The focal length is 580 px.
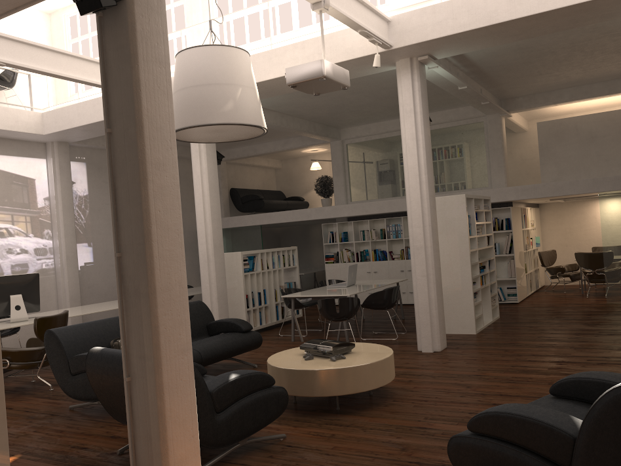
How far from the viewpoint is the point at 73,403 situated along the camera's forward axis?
8289 millimetres

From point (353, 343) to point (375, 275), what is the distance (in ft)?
28.6

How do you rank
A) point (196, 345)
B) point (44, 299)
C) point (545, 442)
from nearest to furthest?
point (545, 442) < point (196, 345) < point (44, 299)

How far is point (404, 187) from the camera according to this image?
16899 millimetres

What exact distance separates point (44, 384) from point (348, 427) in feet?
19.5

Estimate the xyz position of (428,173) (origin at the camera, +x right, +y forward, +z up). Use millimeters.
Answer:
(1999, 9857, 1013)

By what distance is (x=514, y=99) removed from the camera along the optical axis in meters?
15.1

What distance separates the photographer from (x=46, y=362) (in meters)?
9.37

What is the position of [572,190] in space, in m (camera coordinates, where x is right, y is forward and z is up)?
(6.18, 13.65, 1.01)

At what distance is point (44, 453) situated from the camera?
20.5 feet

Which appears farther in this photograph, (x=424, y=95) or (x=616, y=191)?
(x=616, y=191)

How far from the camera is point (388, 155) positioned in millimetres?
17115

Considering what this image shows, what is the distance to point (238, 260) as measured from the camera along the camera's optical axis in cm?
1290

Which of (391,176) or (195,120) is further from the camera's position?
(391,176)

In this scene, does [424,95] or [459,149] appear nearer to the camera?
[424,95]

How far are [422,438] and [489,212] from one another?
26.3ft

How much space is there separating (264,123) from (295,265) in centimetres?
718

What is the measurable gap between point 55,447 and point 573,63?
11.7 metres

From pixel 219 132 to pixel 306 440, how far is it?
4.30 m

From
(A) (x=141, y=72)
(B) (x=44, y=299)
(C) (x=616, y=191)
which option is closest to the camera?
(A) (x=141, y=72)

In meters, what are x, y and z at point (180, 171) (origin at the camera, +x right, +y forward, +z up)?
(-4.22, 18.95, 2.00)

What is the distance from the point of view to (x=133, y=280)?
4.40 meters

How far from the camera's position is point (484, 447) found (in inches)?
156
